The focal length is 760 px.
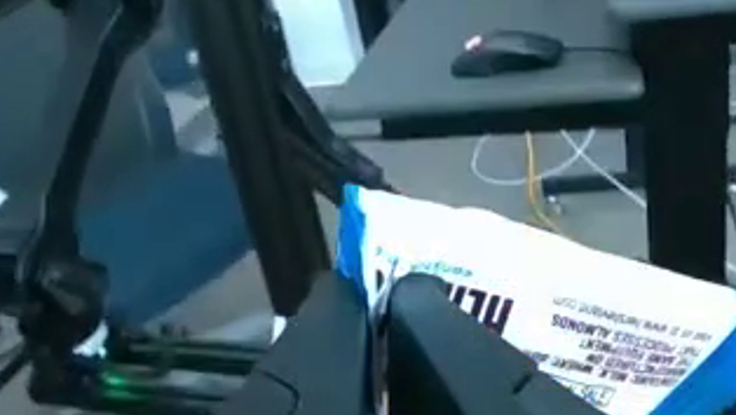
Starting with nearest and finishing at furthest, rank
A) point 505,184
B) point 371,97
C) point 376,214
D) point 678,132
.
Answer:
point 376,214 → point 678,132 → point 371,97 → point 505,184

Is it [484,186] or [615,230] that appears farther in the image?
[484,186]

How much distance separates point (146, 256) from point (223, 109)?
110.2 centimetres

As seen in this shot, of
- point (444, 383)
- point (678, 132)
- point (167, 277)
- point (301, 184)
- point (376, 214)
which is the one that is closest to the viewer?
point (444, 383)

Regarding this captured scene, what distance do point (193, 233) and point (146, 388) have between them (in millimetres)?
909

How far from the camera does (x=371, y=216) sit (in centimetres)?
10.8

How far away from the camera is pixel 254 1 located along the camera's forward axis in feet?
1.244

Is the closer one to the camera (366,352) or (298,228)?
(366,352)

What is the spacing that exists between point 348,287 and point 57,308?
529mm

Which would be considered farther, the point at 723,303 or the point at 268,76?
the point at 268,76

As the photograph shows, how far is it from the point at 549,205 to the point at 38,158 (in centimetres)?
198.4

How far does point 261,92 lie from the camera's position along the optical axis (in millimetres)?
393

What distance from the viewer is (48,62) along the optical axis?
5.240 ft

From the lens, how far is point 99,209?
1670 mm

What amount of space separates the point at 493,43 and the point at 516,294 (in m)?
0.814

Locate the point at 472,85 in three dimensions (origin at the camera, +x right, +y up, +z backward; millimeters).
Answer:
(120, 143, -891)

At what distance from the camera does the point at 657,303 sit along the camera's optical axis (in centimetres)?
11.9

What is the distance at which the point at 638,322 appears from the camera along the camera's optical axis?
119 millimetres

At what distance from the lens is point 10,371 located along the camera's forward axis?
6.997ft

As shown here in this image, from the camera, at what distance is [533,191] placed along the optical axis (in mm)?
2455

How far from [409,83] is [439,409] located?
880mm

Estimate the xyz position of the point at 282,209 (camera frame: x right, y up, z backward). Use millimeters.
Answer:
(-49, -1, -430)

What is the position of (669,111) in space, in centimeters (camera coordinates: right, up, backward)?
(31.4, 10.2, -81.6)
